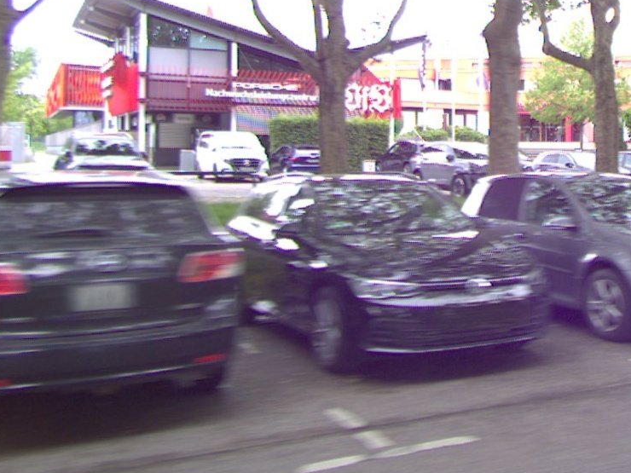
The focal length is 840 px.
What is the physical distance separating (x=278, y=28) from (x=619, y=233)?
12.6m

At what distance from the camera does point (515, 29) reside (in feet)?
36.7

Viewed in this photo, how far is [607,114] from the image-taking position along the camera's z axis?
20.1 meters

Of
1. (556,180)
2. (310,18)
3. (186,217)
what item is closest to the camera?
(186,217)

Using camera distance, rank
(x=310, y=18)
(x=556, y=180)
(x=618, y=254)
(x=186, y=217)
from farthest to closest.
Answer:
(x=310, y=18) > (x=556, y=180) > (x=618, y=254) > (x=186, y=217)

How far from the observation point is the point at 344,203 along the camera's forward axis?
9383 millimetres

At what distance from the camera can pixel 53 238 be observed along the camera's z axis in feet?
16.5

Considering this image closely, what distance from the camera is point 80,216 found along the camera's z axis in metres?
5.10

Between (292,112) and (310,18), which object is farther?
(292,112)

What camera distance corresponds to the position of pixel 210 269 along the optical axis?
5.39 metres

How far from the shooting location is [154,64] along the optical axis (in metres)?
39.5

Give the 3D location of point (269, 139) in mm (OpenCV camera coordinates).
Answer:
(-1995, -4172, 38433)

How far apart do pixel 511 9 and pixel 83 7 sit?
39612mm

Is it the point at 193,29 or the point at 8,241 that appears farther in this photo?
the point at 193,29

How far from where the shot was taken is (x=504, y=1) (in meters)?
10.7

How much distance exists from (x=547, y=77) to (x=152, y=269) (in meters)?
43.4

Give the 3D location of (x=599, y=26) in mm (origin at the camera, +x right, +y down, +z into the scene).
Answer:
(7150, -5098, 20189)

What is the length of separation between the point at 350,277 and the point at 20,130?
50.2 meters

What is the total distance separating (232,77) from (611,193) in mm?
32460

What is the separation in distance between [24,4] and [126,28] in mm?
28346

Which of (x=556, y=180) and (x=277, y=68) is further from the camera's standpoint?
(x=277, y=68)

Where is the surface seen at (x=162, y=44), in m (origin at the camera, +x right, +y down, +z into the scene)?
(-6.81, -8.42, 39.65)

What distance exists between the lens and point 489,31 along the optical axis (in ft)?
36.2
